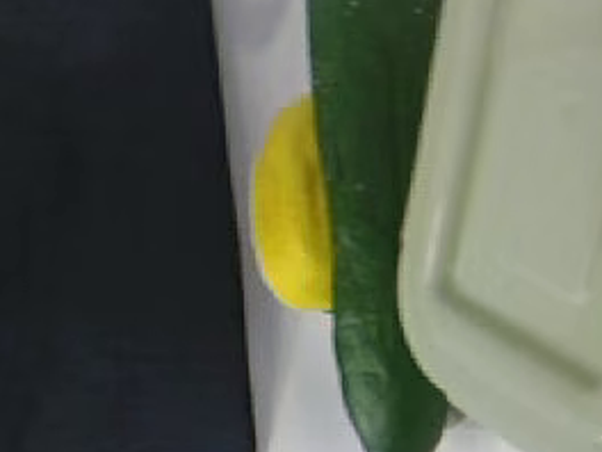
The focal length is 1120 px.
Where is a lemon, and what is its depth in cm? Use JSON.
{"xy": [290, 195], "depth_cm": 34.4}
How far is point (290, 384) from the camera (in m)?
0.445
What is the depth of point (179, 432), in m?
0.438
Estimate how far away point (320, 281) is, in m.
0.349
